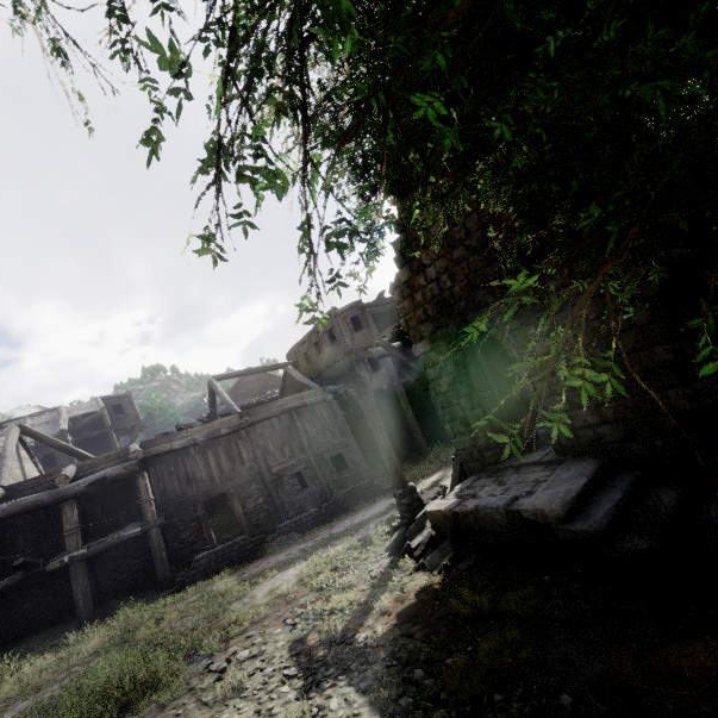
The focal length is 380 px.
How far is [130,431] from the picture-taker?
110 ft

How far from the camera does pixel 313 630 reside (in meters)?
7.10

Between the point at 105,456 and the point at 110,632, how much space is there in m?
7.70

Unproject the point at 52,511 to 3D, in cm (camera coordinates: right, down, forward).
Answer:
(-1161, 581, 1463)

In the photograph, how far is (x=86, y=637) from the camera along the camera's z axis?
10.3 m

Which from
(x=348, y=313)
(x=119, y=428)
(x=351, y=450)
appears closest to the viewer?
(x=351, y=450)

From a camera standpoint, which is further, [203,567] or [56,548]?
[56,548]

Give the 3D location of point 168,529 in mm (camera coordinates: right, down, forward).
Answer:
(-7946, 7137, 16012)

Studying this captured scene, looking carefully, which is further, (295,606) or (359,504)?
(359,504)

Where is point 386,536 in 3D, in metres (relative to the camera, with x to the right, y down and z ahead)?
(0.82, 5.21, 11.12)

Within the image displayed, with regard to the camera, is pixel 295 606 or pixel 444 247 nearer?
pixel 295 606

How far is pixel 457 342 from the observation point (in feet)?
33.4

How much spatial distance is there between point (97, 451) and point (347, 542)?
28.5 meters

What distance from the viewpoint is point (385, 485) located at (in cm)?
1901

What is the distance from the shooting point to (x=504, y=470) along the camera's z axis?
9.61 m

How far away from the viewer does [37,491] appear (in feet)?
47.8

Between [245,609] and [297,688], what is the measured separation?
3827mm

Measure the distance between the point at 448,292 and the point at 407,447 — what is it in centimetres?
1733

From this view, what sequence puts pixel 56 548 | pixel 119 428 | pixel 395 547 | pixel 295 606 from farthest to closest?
pixel 119 428, pixel 56 548, pixel 395 547, pixel 295 606

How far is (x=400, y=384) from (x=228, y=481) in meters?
11.6

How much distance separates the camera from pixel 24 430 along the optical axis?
61.6ft

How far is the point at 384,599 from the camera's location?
6979 mm

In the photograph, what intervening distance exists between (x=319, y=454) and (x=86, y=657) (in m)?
11.9
